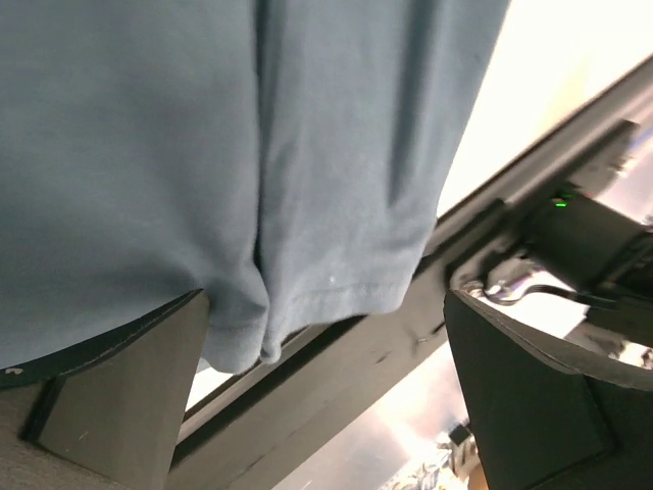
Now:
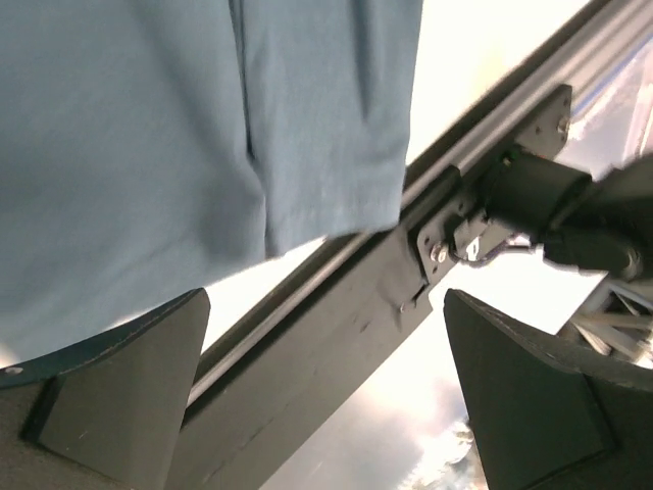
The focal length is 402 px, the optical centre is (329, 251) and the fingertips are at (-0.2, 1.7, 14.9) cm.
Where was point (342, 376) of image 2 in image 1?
[348, 404]
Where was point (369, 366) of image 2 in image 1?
[377, 393]
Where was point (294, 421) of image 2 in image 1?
[294, 447]
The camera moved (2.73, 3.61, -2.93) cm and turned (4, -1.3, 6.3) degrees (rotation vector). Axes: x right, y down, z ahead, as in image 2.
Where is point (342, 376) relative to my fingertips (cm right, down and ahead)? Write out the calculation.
Same point in image 1: (348, 404)
Lens distortion: small
Without the rotation = (348, 404) rotated by (-4, 1.3, -6.3) degrees = (377, 434)
Parallax in y = 434 - 376 = 58 px
Pixels from centre = 434 - 251 = 183 px
Depth = (focal length * move down - pixels from centre * move ahead) / parallax = (402 * 3.61 - 183 * (-2.93)) / 58 = (1451.22 - (-536.19)) / 58 = 1987.41 / 58 = 34.3 cm
Right of the camera = (x - centre x) * depth / focal length = (342 - 329) * 34.3 / 402 = 1.1 cm
Down from the camera = (y - centre y) * depth / focal length = (376 - 251) * 34.3 / 402 = 10.7 cm
From the fingertips = (right, down, depth) - fingertips = (1.1, 10.7, 34.3) - (-0.2, 1.7, 14.9) = (1.3, 9.0, 19.4) cm
Would the fingertips close on that exact spot? no
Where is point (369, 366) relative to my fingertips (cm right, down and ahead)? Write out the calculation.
Same point in image 1: (377, 393)
Lens distortion: small
Without the rotation = (377, 393) rotated by (-4, 1.3, -6.3) degrees = (405, 419)
Parallax in y = 419 - 366 = 53 px
Pixels from centre = 419 - 251 = 168 px
Depth = (focal length * move down - pixels from centre * move ahead) / parallax = (402 * 3.61 - 168 * (-2.93)) / 53 = (1451.22 - (-492.24)) / 53 = 1943.46 / 53 = 36.7 cm
Right of the camera = (x - centre x) * depth / focal length = (369 - 329) * 36.7 / 402 = 3.7 cm
Down from the camera = (y - centre y) * depth / focal length = (366 - 251) * 36.7 / 402 = 10.5 cm
From the fingertips = (right, down, depth) - fingertips = (3.7, 10.5, 36.7) - (-0.2, 1.7, 14.9) = (3.9, 8.8, 21.8) cm
Would the fingertips close on that exact spot? no
